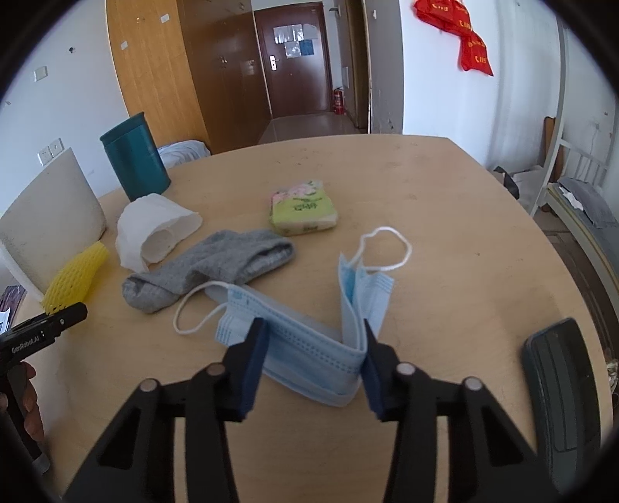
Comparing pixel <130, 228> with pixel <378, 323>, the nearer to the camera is pixel <378, 323>.
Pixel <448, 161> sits 29.1 cm from the camera.
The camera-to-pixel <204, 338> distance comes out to 14.9 cm.
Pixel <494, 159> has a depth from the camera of 128.6 cm.
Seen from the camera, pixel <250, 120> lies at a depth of 225.6 cm.
